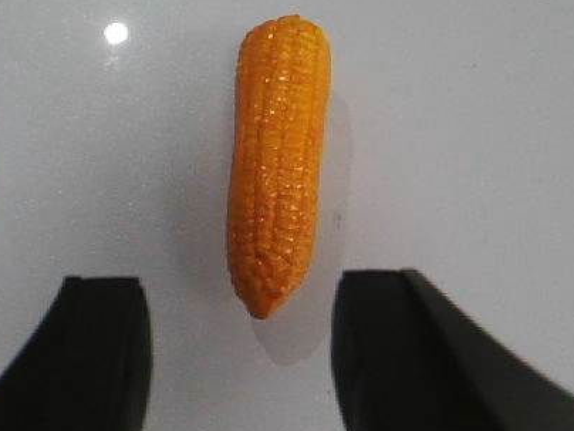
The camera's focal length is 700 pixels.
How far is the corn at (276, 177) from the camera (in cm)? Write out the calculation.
Physical span ≈ 13.5 cm
Edges: (267, 315), (288, 16)
Span in the image = √((288 − 267)² + (315 − 16)²) = 300 px
Distance = focal length × physical span ÷ span in the image = 700 × 13.5 ÷ 300 = 31.5 cm
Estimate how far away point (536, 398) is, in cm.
8.0
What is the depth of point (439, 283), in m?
0.315
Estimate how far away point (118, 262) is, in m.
0.329
